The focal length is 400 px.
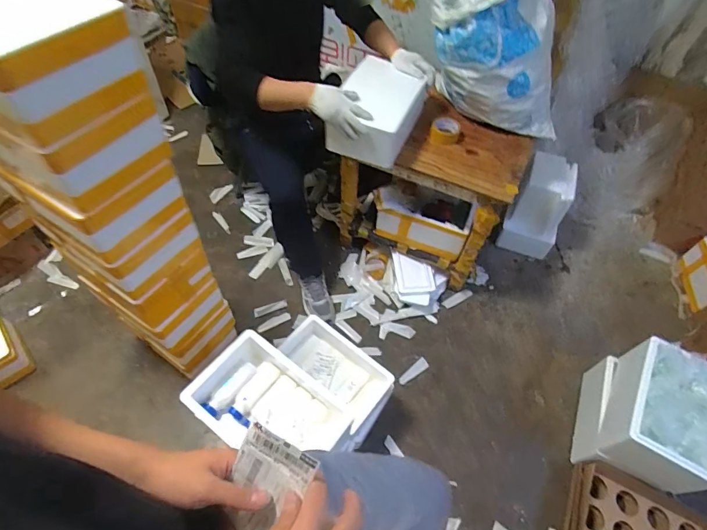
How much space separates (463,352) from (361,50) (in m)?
1.29

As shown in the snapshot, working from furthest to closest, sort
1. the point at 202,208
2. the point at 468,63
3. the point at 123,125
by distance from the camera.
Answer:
1. the point at 202,208
2. the point at 468,63
3. the point at 123,125

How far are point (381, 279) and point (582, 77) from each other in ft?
3.57

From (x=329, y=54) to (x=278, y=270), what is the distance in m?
0.96

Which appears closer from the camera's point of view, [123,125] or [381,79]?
[123,125]

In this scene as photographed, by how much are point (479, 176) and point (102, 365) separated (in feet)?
4.66

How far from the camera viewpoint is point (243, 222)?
1.81 metres

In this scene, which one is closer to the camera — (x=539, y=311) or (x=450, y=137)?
(x=450, y=137)

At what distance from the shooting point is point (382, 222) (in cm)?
150.9

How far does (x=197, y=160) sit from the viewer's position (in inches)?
75.34

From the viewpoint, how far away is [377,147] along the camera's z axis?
1181 millimetres

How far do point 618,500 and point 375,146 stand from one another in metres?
1.28

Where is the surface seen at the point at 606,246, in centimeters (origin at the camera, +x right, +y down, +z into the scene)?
(110.6, -8.3, 176.7)

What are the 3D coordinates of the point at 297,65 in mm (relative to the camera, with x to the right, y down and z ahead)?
(-218, -780, 1585)

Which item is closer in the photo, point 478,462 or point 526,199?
point 478,462

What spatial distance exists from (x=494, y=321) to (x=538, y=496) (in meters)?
0.58

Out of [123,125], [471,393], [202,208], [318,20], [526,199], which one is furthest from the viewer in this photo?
[202,208]

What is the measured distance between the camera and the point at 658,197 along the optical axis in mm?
1886

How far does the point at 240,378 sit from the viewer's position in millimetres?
1005

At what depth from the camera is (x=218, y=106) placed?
4.708ft

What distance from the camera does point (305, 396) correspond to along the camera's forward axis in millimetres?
982

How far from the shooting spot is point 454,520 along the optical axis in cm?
120.0

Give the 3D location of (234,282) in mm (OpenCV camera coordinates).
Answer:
(-490, 73, 1658)
